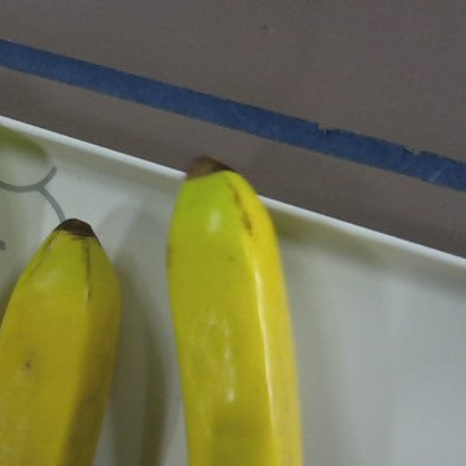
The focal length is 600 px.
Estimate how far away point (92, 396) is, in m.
0.183
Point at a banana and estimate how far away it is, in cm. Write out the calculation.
Position in the image: (227, 291)
Opposite edges: (175, 329), (289, 317)
Apparent size = √((289 − 175)² + (329 − 317)²) = 115 px
Real size ≈ 3.3 cm
Depth = focal length × real size ÷ apparent size = 600 × 3.3 ÷ 115 = 17.2 cm
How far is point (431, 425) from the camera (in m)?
0.198
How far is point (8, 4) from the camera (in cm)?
22.9
